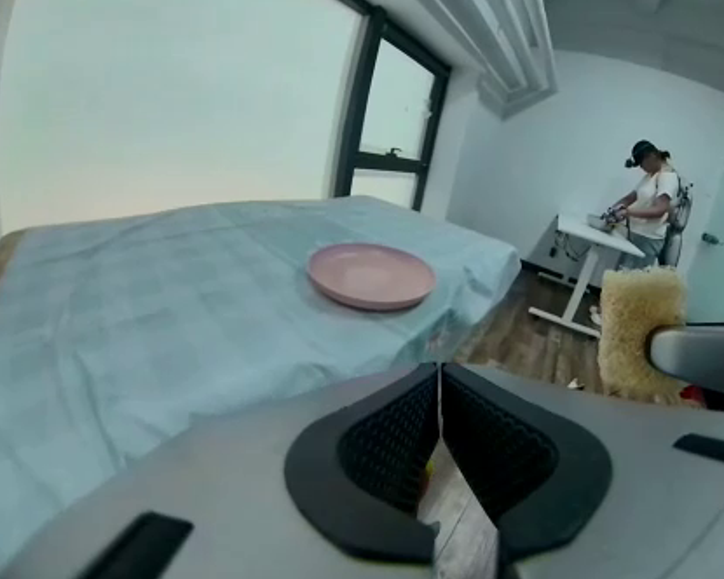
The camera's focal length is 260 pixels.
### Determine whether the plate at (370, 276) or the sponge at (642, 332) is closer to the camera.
the sponge

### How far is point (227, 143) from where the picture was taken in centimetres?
104.4 centimetres

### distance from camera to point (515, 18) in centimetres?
90.1 centimetres

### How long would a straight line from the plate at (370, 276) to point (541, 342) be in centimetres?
158.6 centimetres

